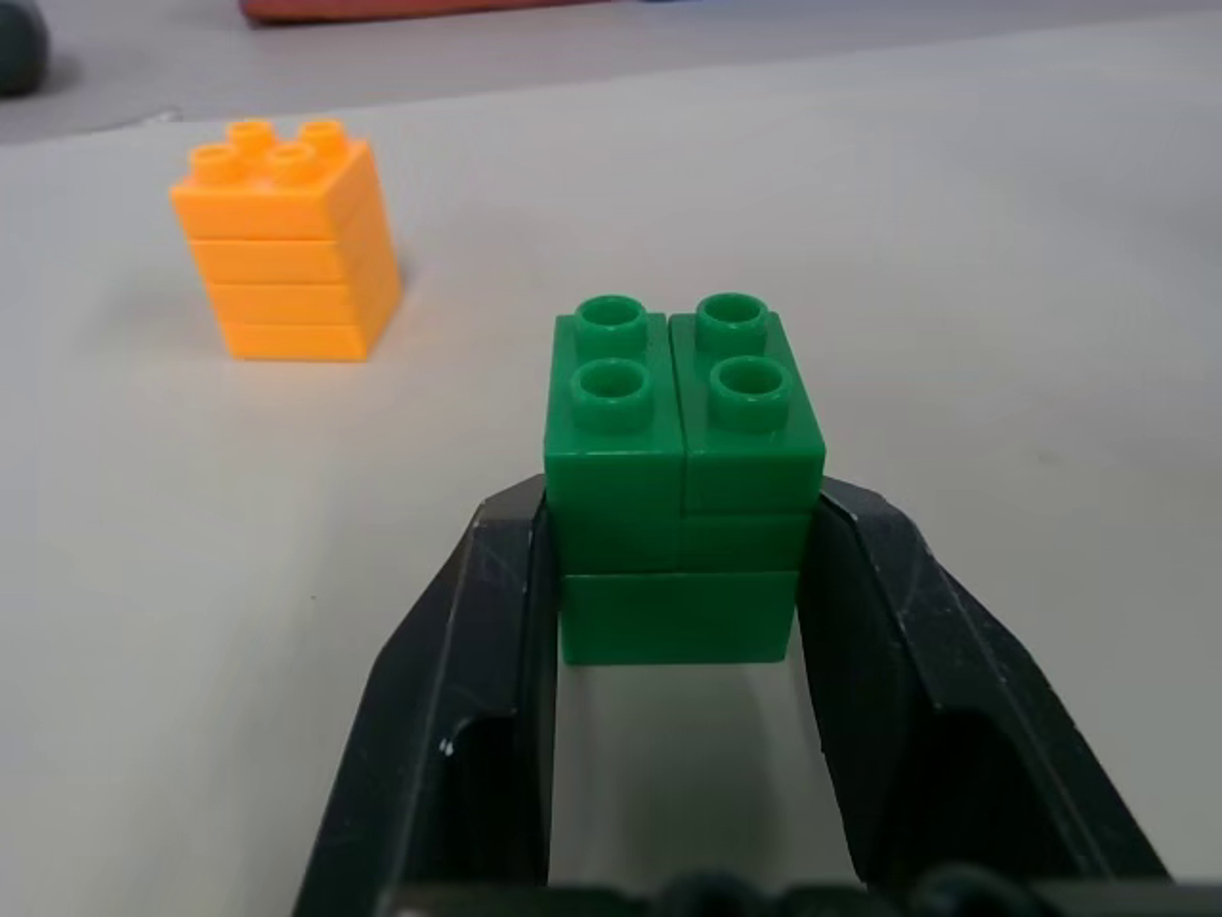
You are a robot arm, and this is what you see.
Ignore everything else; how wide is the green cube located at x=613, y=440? 0.015 metres
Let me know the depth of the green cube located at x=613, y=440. 0.083 metres
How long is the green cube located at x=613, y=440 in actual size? 0.036 metres
